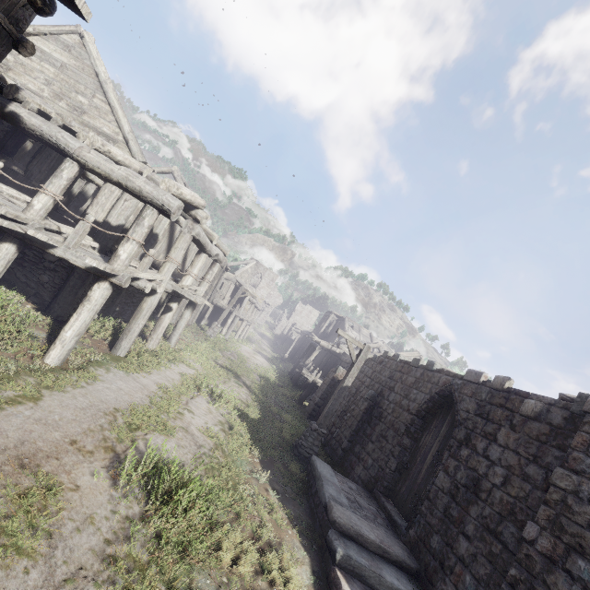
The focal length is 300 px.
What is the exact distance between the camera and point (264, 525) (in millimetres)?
6059

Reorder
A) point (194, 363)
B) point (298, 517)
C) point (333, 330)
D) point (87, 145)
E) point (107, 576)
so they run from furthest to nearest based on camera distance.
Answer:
point (333, 330) → point (194, 363) → point (87, 145) → point (298, 517) → point (107, 576)

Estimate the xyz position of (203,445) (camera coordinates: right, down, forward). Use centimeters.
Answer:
(-217, 356, 697)

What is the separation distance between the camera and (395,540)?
7262mm

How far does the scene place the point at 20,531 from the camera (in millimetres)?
3293

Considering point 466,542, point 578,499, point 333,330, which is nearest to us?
point 578,499

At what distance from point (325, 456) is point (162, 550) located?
29.2 ft

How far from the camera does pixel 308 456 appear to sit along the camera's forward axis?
34.7 ft

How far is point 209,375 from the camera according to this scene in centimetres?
1238

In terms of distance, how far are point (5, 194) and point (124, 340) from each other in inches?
203

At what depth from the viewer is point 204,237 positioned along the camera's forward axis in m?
10.9

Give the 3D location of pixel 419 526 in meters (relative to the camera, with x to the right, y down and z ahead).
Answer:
(3.13, 5.81, 7.39)

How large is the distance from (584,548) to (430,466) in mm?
4350

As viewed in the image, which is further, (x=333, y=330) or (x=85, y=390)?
(x=333, y=330)

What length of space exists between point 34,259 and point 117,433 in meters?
7.03

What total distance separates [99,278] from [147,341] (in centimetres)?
496

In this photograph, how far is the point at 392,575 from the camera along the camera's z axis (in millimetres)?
6113

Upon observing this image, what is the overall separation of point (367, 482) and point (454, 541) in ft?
13.3

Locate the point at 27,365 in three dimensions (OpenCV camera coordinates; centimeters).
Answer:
(-564, 149, 621)

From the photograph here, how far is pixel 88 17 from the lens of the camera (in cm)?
365

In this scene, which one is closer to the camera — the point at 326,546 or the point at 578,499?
the point at 578,499

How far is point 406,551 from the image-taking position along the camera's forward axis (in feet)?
23.0

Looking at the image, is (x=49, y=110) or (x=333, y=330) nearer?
(x=49, y=110)
